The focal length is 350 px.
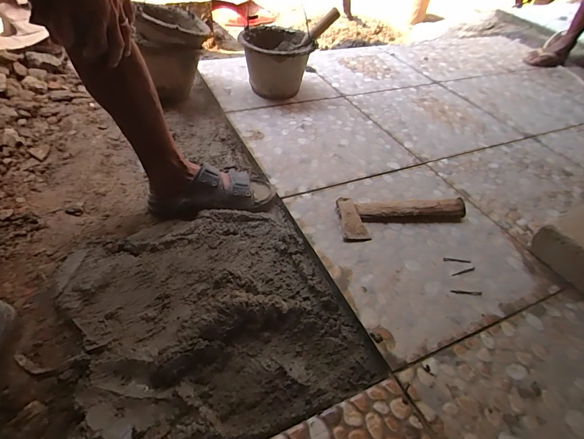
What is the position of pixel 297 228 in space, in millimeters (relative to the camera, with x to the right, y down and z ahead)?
(11, 19, 690)

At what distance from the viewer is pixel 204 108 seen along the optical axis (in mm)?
1041

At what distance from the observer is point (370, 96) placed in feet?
3.696

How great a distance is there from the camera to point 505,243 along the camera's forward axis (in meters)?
0.695

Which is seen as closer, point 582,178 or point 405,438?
point 405,438

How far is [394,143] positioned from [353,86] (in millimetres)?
345

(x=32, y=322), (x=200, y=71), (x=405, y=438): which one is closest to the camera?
(x=405, y=438)

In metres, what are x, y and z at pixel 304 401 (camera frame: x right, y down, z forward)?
(0.018, 0.250, 0.480)

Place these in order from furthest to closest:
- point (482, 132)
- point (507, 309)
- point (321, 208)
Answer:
1. point (482, 132)
2. point (321, 208)
3. point (507, 309)

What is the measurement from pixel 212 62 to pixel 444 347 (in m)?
1.127

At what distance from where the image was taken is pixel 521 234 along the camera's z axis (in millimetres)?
720

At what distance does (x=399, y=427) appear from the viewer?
44.8cm

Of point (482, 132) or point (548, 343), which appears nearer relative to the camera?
point (548, 343)

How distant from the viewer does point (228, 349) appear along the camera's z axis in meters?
0.524

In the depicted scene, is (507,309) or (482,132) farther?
(482,132)

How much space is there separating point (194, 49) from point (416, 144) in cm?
68.2

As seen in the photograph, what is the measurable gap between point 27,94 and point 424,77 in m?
1.245

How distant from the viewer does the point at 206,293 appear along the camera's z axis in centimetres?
58.4

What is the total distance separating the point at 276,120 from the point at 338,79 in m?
0.360

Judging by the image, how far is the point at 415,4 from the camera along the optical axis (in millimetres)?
2216

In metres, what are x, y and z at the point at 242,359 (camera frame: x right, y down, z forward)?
(-0.074, 0.207, 0.517)

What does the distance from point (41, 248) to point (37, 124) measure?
1.474 ft

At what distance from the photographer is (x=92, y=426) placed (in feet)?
1.418
